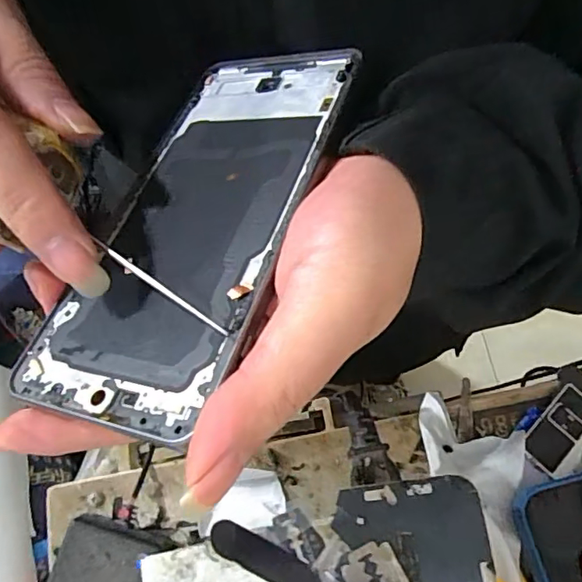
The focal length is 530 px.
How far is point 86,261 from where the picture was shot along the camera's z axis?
15.8 centimetres

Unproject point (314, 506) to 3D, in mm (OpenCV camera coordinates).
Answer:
(13, 121, 295)

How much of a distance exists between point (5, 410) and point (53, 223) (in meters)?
0.795

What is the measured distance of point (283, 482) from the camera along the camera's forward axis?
0.981 ft

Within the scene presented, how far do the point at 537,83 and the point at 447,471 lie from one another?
0.201 metres

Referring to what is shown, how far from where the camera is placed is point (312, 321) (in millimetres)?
137

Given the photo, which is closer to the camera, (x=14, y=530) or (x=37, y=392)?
(x=37, y=392)

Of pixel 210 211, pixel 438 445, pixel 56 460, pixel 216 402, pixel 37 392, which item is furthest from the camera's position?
pixel 56 460

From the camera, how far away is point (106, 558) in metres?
0.258

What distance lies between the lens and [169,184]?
200 mm

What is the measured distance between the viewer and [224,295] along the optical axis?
0.522 ft

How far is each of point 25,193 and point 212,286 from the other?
59mm

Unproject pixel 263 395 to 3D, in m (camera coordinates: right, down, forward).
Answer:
(-0.007, 0.026, 0.133)

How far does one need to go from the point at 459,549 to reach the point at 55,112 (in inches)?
8.88

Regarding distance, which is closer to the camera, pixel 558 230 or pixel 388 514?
pixel 558 230

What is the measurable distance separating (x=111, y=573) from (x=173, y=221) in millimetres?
181

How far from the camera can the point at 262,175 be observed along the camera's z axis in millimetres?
187

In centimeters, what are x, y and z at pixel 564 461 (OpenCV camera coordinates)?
(15.5, 9.7, 29.9)

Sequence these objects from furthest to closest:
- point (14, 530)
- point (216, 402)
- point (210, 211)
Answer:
point (14, 530)
point (210, 211)
point (216, 402)

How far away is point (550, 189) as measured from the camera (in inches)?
6.63

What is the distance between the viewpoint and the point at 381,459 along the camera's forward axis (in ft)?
0.829

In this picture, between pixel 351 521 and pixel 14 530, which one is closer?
pixel 351 521
